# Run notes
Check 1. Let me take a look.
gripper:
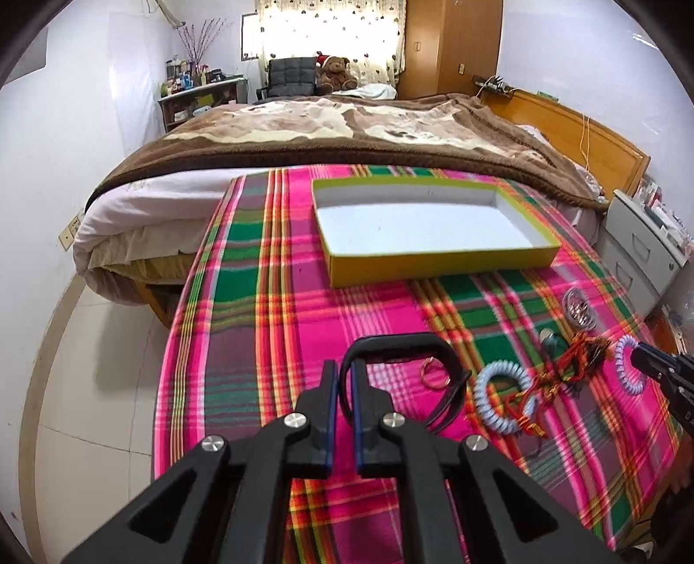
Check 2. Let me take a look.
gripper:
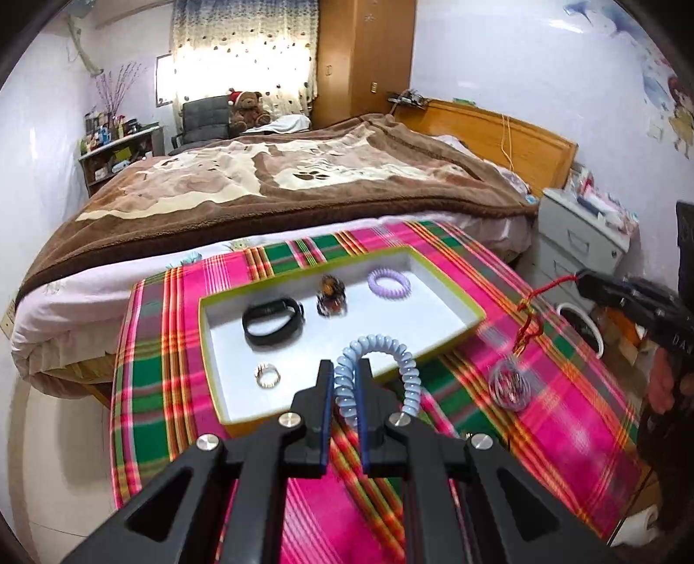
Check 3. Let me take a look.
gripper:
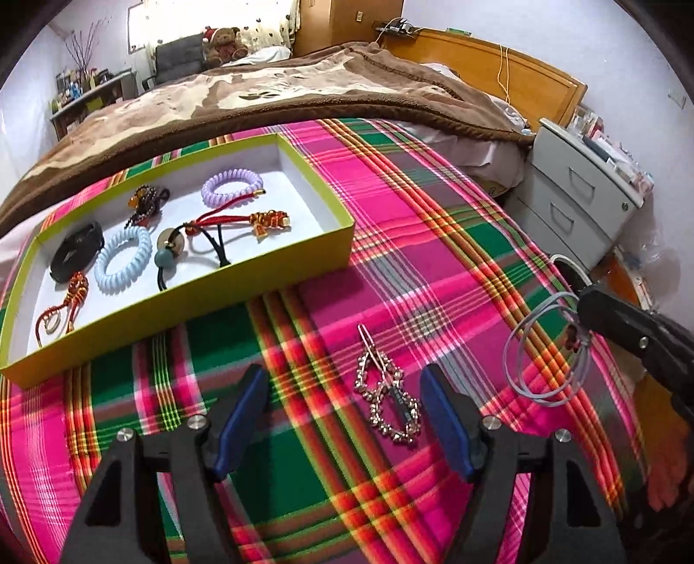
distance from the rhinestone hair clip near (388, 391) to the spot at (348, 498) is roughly 5.4 cm
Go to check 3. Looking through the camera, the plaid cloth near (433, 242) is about 18.8 cm away.
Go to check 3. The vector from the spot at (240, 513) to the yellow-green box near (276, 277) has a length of 11.9 cm.
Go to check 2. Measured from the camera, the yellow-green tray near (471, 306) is 28.6 cm away.
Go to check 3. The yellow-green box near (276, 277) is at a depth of 13.8 cm.
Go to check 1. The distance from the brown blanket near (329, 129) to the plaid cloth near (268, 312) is 79.1 cm.
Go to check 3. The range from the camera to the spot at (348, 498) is 8.6 cm.
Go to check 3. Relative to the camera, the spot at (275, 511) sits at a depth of 7.9 cm.
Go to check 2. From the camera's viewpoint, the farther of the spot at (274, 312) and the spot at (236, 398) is the spot at (274, 312).
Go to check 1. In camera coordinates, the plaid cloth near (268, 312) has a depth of 19.6 cm.
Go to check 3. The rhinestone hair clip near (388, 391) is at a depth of 11.8 cm.
